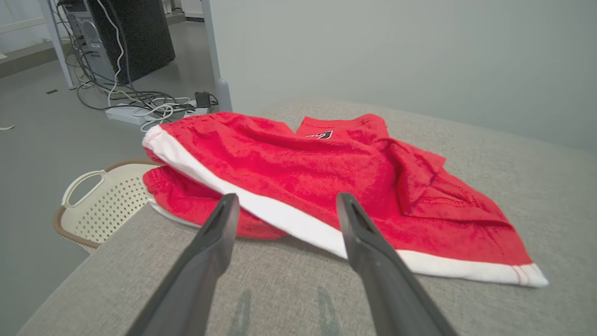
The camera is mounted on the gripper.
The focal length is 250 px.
Need depth of the cream perforated basket at (97, 207) from the camera. A rough figure will do.
Approx. 21 inches
Compute the norm of the vector from the point at (96, 286) to the point at (403, 109). A rough figure will do.
Approx. 26 inches
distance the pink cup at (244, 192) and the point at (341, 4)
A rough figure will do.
Not in view
How far away does the point at (110, 191) sit from the point where this was shot? A rough figure will do.
Approx. 21 inches
